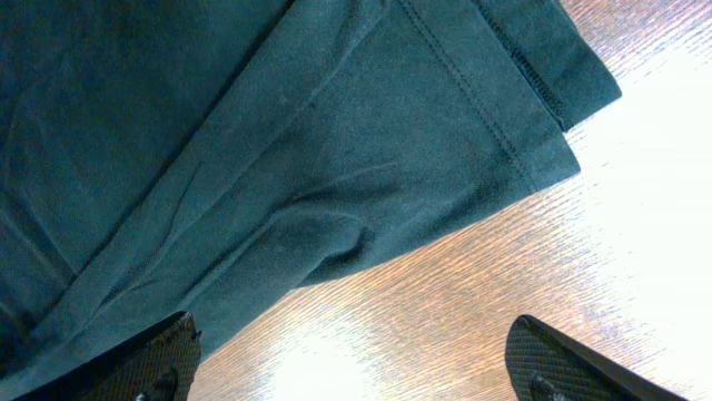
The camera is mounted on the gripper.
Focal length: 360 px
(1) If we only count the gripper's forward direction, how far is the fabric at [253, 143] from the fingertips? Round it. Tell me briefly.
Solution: 0.14 metres ahead.
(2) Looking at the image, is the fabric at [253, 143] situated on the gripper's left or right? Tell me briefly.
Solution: I'd say left.
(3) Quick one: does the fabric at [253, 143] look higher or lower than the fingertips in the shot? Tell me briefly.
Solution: In the shot, the fabric at [253, 143] appears higher than the fingertips.
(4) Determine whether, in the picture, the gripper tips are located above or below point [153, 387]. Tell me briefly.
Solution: The gripper tips appear above point [153, 387] in the picture.
